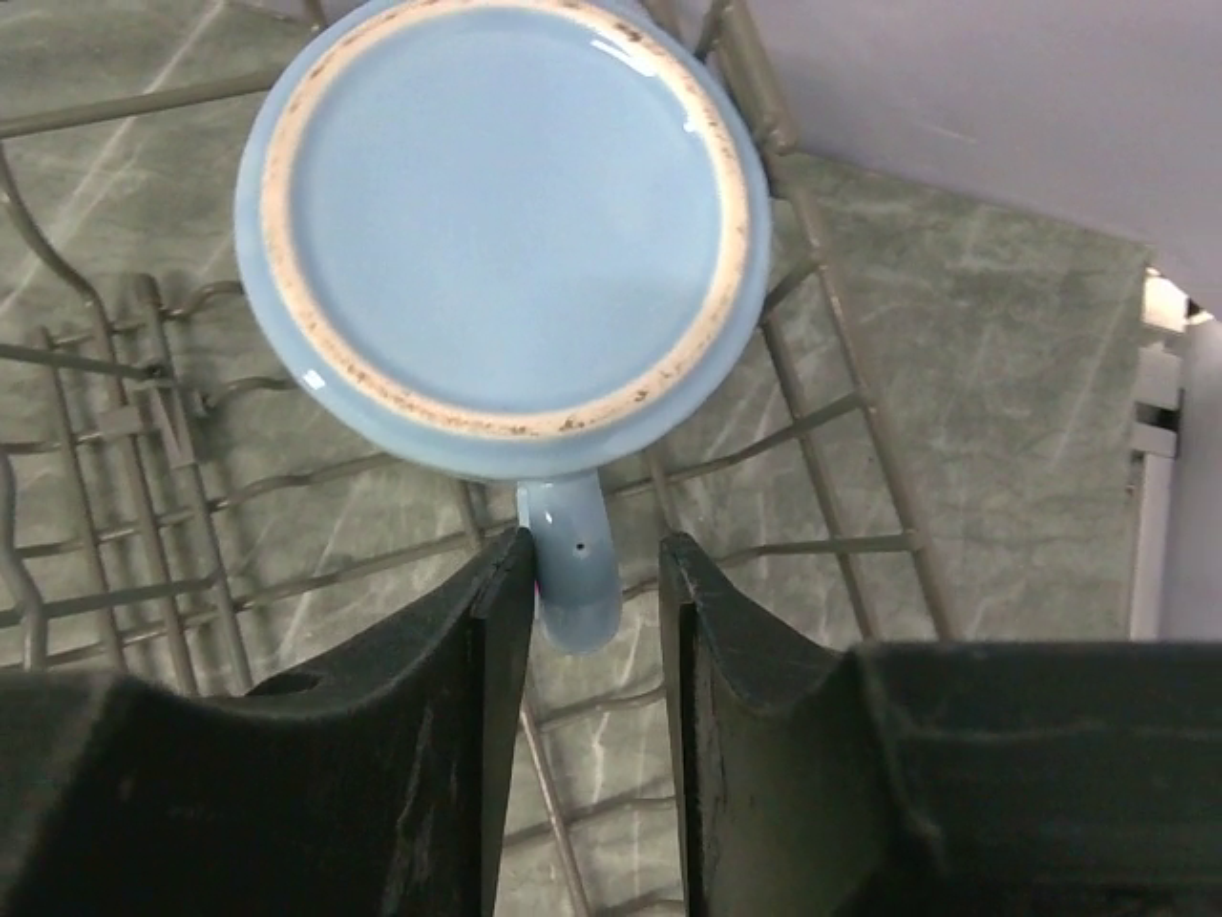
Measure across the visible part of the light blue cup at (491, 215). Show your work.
Real span ≈ 9.6 cm
Endpoints: (318, 39), (688, 415)
Apparent span = √((688 − 318)² + (415 − 39)²) = 528 px
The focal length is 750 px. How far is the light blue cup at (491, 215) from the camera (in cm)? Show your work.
Depth = focal length × real span ÷ apparent span = 750 × 9.6 ÷ 528 = 13.6 cm
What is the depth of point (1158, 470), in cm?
27.5
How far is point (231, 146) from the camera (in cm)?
22.6
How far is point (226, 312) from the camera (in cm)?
21.9
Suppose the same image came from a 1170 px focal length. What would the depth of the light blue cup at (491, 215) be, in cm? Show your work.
Depth = focal length × real span ÷ apparent span = 1170 × 9.6 ÷ 528 = 21.3 cm
